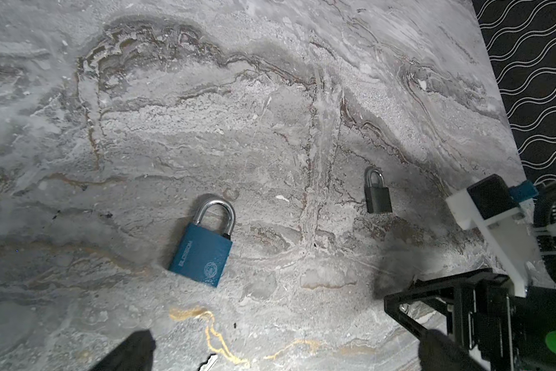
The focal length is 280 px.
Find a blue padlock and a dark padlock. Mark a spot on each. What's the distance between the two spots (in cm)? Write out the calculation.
Blue padlock: at (199, 260), depth ≈ 20.2 cm
Dark padlock: at (379, 199), depth ≈ 31.8 cm
Gap in the image plane ≈ 17.2 cm
Depth gap = 31.8 − 20.2 = 11.6 cm
Total distance = √(gap in the image plane² + depth gap²) = √(17.2² + 11.6²) = 20.7 cm
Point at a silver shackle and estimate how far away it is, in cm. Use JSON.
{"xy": [213, 201], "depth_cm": 22.7}
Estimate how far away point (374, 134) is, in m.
0.357
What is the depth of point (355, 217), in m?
0.307
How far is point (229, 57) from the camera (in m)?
0.270
